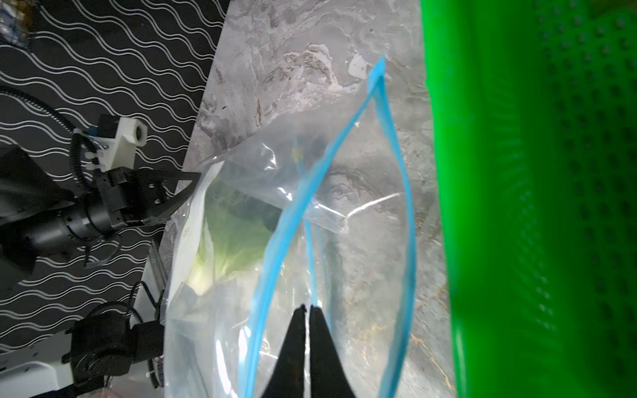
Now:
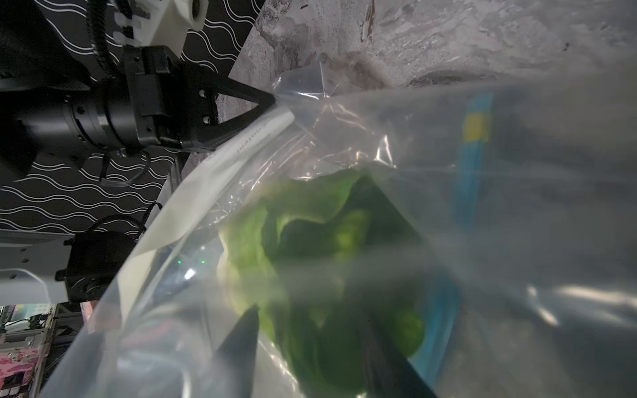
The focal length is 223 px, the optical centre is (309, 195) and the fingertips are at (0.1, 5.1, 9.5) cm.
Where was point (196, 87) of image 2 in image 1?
[146, 183]
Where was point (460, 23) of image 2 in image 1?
[296, 111]
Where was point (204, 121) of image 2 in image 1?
[155, 202]
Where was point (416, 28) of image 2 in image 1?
[279, 115]
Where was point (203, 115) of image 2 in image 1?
[154, 199]
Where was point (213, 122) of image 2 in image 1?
[163, 201]
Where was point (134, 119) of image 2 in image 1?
[107, 214]
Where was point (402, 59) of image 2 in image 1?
[275, 133]
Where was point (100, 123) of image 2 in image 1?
[83, 223]
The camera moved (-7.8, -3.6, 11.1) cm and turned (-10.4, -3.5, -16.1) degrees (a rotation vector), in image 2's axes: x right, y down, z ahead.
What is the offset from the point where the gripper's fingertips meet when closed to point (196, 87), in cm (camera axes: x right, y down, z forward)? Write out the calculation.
In image 1: (146, 183)
Lens distortion: small, but non-square pixels can throw off triangulation
Depth by eye ≈ 19.9 cm
Right of the camera ≈ -10.0 cm
Down from the camera ≈ -9.0 cm
From the fingertips = (right, down, depth) - fingertips = (-10.0, -9.0, 19.9) - (0.1, 5.1, 9.5) = (-10.1, -14.1, 10.4) cm
Between the fingers? no
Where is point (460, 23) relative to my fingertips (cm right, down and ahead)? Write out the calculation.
In image 1: (296, 111)
Lens distortion: small
Without the rotation = (296, 111) rotated by (10.4, 3.5, 16.1) degrees = (341, 63)
Parallax in x = 341 - 460 = -119 px
Pixels from centre = 341 - 309 = 32 px
Depth = (focal length * move right - pixels from centre * move ahead) / parallax = (223 * (-7.8) - 32 * 11.1) / (-119) = (-1739.4 - 355.2) / (-119) = -2094.6 / (-119) = 17.6 cm
Right of the camera ≈ 12.0 cm
Down from the camera ≈ -12.7 cm
From the fingertips = (right, down, depth) - fingertips = (12.0, -12.7, 17.6) - (0.1, 5.1, 9.5) = (11.9, -17.8, 8.1) cm
Between the fingers? no
